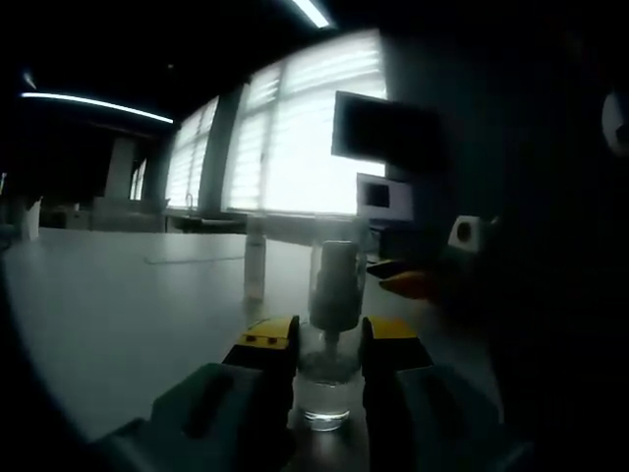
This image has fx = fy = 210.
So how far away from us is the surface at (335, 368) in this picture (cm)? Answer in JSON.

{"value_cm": 8.1}

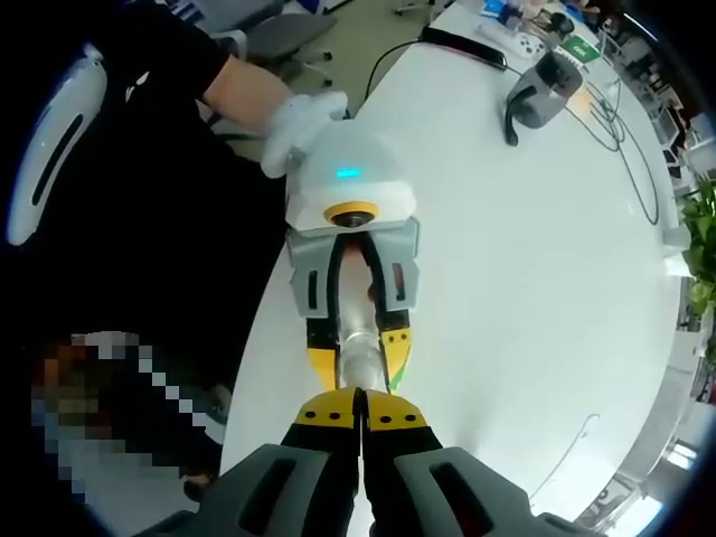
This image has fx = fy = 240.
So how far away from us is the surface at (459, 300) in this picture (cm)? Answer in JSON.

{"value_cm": 23.3}

